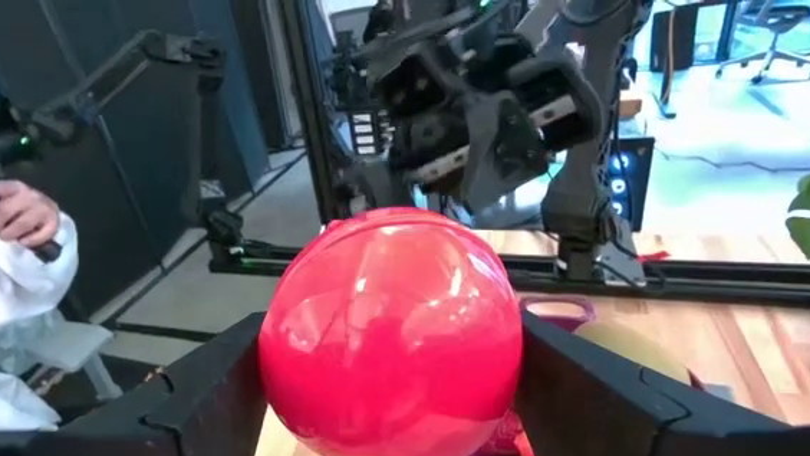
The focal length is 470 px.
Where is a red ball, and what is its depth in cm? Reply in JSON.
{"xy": [391, 335], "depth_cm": 8.1}
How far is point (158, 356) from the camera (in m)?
2.113
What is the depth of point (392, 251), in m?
0.087
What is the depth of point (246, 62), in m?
3.387
